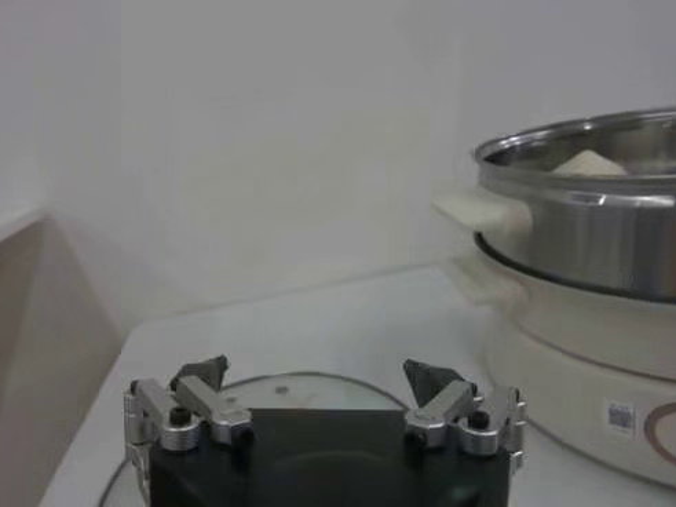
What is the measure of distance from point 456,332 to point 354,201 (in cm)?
24.0

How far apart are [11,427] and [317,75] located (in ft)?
2.523

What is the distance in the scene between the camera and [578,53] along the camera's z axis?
645 mm

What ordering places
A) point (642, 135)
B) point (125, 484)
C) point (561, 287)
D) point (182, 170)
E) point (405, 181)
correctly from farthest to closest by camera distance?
1. point (405, 181)
2. point (182, 170)
3. point (642, 135)
4. point (125, 484)
5. point (561, 287)

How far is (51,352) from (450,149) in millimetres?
696

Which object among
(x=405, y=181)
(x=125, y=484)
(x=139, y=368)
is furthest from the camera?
(x=405, y=181)

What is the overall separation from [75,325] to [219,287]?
0.241 meters

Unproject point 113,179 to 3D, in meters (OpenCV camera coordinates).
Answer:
(-0.318, -0.104, 0.615)

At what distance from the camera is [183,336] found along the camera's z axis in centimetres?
62.2

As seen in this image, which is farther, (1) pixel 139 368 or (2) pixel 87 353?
(2) pixel 87 353

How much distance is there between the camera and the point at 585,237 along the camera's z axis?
298 mm

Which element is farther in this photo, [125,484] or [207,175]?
[207,175]

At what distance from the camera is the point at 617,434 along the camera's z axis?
0.333 meters

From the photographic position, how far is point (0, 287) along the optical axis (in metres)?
0.645

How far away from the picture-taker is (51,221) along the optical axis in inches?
24.52

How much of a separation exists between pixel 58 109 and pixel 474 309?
1.991ft

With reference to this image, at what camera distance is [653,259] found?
0.277m

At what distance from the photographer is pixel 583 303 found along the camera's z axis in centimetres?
31.5

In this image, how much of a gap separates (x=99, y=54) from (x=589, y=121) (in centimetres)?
58.0

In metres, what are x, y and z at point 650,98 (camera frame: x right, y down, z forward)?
(0.445, -0.221, 0.683)

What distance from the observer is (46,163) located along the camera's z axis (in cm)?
59.5

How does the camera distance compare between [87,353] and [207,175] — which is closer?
[207,175]

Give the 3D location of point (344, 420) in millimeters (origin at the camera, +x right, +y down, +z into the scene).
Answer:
(2, 59, 159)
